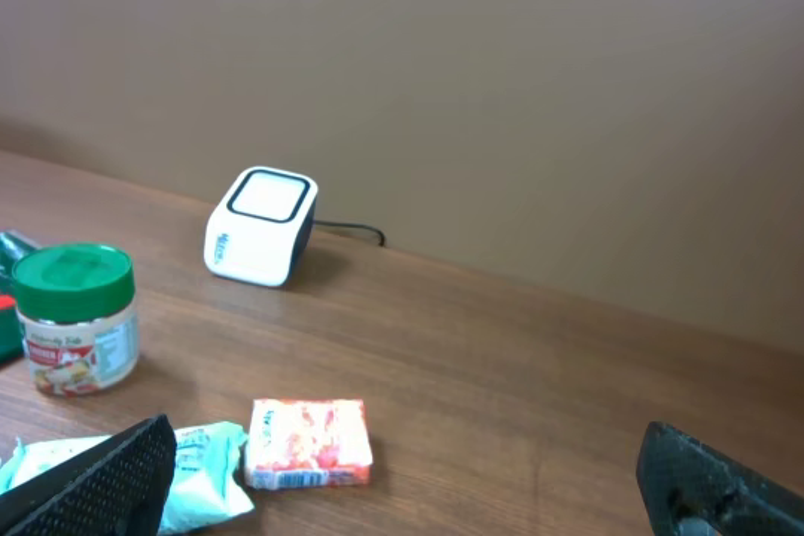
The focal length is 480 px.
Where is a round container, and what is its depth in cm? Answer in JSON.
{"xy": [75, 289], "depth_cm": 28.9}
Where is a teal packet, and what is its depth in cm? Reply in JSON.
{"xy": [207, 499], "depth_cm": 23.6}
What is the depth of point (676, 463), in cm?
8.2
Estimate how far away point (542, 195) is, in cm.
57.9
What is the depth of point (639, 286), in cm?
60.3
